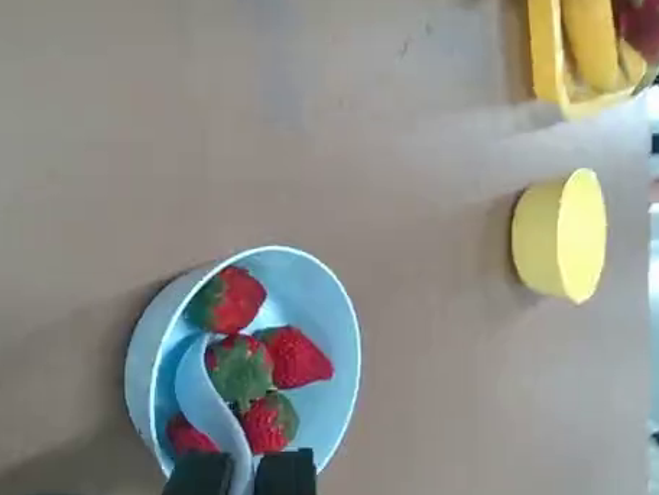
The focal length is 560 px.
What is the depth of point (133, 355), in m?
0.229
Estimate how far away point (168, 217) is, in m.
0.259
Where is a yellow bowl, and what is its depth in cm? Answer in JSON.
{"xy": [558, 222], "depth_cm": 45.3}
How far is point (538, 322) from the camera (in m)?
0.556
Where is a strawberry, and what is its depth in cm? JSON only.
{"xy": [301, 364], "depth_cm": 27.2}
